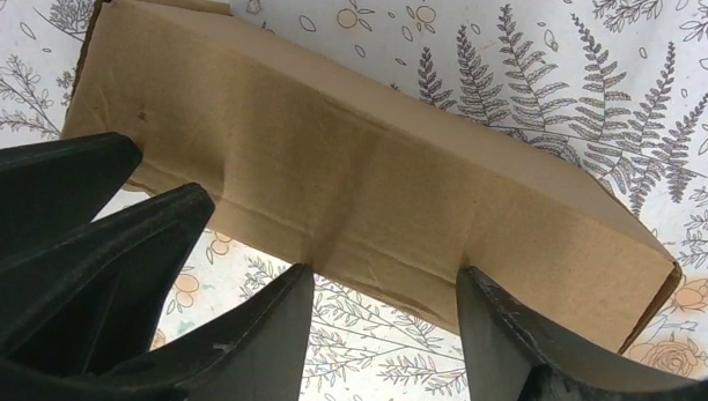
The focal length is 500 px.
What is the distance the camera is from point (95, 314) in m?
0.107

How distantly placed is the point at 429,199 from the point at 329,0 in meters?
0.118

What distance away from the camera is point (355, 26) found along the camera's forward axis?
0.220 m

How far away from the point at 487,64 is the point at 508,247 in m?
0.103

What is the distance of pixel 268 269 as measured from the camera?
25.9cm

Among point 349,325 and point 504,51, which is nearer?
point 504,51

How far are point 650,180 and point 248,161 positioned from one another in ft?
0.597

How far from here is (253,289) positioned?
264 millimetres

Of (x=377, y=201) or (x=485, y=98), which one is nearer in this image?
(x=377, y=201)

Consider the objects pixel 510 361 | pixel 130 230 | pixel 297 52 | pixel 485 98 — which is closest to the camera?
pixel 510 361

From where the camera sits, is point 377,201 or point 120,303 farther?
point 377,201

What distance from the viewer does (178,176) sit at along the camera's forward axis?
15.0 centimetres

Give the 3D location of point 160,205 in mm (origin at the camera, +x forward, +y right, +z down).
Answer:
(121, -46, 1)

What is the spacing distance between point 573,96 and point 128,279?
189 mm

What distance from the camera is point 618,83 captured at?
0.691 ft

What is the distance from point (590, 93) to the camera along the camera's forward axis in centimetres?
21.3

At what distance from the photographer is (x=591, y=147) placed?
220 mm

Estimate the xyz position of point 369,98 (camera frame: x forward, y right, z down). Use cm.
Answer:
(16.5, 0.5, -3.3)

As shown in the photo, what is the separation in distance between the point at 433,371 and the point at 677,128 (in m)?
0.167

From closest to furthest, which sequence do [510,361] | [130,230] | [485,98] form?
1. [510,361]
2. [130,230]
3. [485,98]

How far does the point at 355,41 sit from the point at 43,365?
17.1 cm

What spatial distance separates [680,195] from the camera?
220mm

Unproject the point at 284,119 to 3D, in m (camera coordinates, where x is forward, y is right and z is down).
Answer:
(0.142, -0.019, -0.023)
